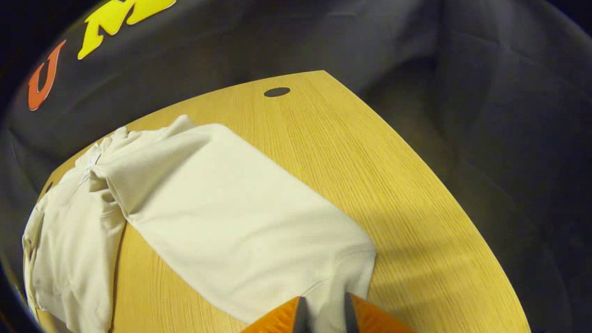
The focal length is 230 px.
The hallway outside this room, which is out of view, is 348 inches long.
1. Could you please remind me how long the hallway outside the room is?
The hallway outside the room is 348 inches long.
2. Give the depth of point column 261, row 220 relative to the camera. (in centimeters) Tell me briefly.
Estimated at 18.3 centimeters.
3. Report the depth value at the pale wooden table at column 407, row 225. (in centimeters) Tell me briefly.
16.5 centimeters or so.
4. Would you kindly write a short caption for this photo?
Gripper over pale fabric on a wooden table
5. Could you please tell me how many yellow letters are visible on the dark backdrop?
One yellow letter
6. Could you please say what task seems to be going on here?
Handling or folding a piece of cloth
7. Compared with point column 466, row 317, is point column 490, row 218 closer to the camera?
No.
